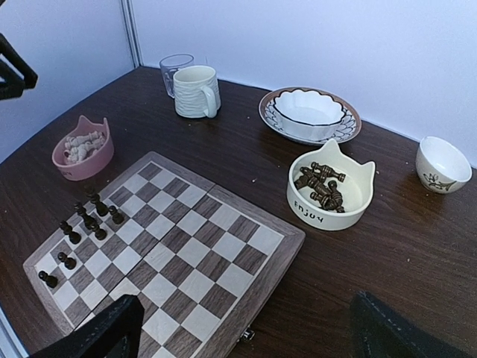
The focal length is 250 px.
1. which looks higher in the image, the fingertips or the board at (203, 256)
The board at (203, 256)
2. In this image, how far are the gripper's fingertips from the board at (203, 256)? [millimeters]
199 millimetres
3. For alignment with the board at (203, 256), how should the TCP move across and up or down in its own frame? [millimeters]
Left: 48 millimetres / down: 111 millimetres
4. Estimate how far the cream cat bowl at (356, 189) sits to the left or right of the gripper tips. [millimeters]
Right: 175 millimetres
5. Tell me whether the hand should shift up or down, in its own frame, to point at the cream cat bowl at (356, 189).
Down
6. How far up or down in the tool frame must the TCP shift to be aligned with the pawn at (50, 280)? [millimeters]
Down: 124 millimetres
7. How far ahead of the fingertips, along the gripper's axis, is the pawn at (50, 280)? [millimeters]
99 millimetres
